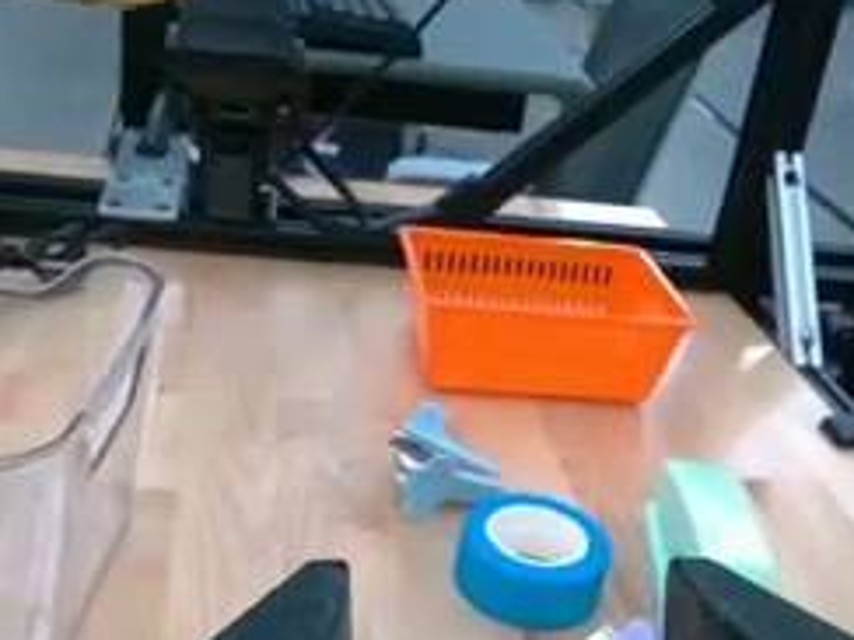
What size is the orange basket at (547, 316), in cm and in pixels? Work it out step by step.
True span ≈ 15.0 cm
Opposite edges: (413, 307), (689, 326)
Apparent span = √((689 − 413)² + (326 − 307)²) = 277 px
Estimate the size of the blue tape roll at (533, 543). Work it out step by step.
True span ≈ 5.8 cm
Opposite edges: (463, 539), (602, 585)
Apparent span = √((602 − 463)² + (585 − 539)²) = 146 px
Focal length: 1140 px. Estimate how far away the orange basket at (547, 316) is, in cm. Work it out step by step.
Depth = focal length × true span ÷ apparent span = 1140 × 15.0 ÷ 277 = 61.7 cm
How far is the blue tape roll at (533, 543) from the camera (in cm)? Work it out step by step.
Depth = focal length × true span ÷ apparent span = 1140 × 5.8 ÷ 146 = 45.3 cm
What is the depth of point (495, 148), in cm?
108.1
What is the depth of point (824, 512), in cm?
56.3
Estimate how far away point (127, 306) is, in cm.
66.4
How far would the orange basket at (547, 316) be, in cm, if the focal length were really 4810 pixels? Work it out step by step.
Depth = focal length × true span ÷ apparent span = 4810 × 15.0 ÷ 277 = 260.5 cm
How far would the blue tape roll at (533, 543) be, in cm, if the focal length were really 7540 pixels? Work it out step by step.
Depth = focal length × true span ÷ apparent span = 7540 × 5.8 ÷ 146 = 299.5 cm
